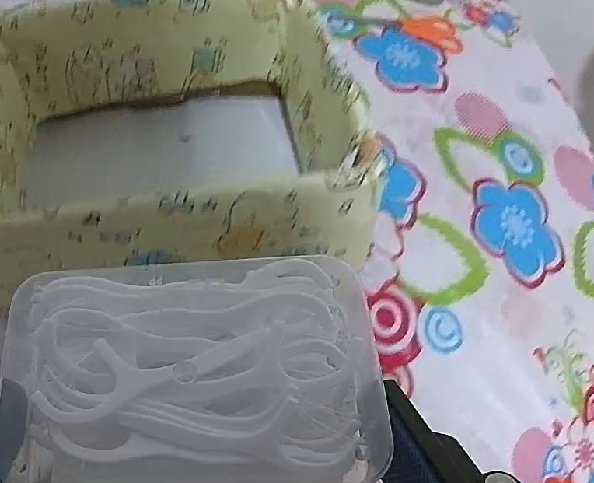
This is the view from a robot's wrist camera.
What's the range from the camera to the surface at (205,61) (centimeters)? 29.2
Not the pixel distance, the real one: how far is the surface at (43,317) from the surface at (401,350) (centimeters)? 20.8
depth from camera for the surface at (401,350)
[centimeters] 26.4
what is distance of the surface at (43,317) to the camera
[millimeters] 100
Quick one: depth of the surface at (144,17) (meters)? 0.253
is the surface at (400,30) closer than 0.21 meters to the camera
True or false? false
